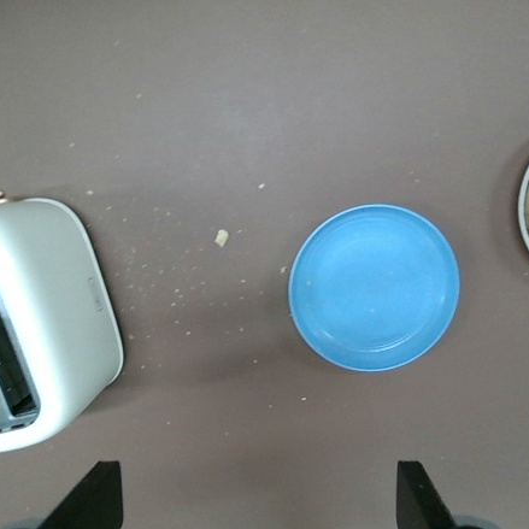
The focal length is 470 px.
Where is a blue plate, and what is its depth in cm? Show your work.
Location: (374, 277)
Opposite edges: (289, 287), (458, 287)
Size in pixels = 458 - 289 = 169 px
True size ≈ 19.9 cm
Depth = focal length · true size / size in pixels = 470 · 19.9 / 169 = 55.3 cm
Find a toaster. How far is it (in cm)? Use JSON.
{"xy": [12, 268], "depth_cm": 39.1}
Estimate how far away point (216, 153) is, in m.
0.525
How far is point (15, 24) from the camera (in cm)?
49.0
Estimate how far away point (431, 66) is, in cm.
51.1
